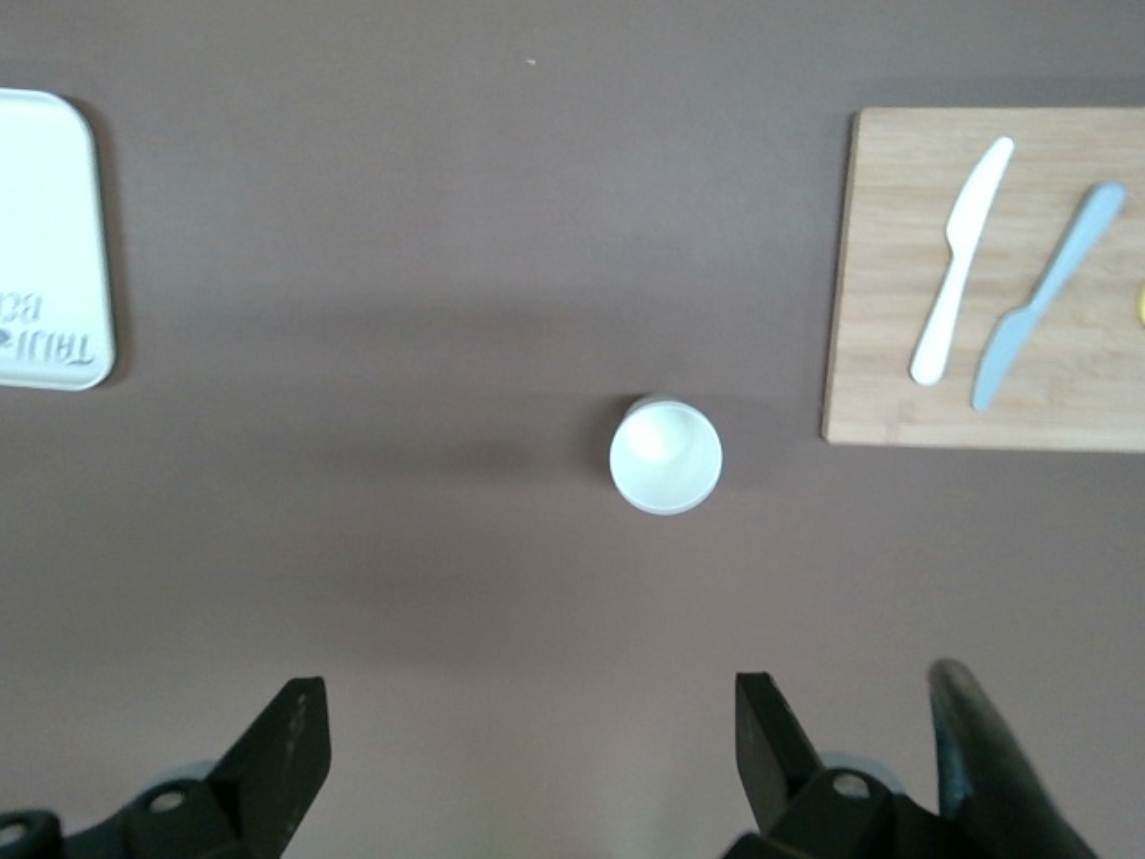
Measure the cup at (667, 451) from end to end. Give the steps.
Actual size ≈ 8.1 cm
Endpoints: (647, 512), (684, 403)
Size in the image = √((684 - 647)² + (512 - 403)²) = 115 px
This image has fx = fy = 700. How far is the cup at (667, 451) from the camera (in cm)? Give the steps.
Distance from the camera = focal length × actual size / size in the image = 700 × 8.1 / 115 = 49.3 cm
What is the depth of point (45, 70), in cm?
50.1
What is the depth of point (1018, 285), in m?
0.497
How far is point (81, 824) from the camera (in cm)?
67.3
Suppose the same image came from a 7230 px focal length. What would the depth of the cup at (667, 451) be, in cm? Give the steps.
Distance from the camera = focal length × actual size / size in the image = 7230 × 8.1 / 115 = 509.2 cm
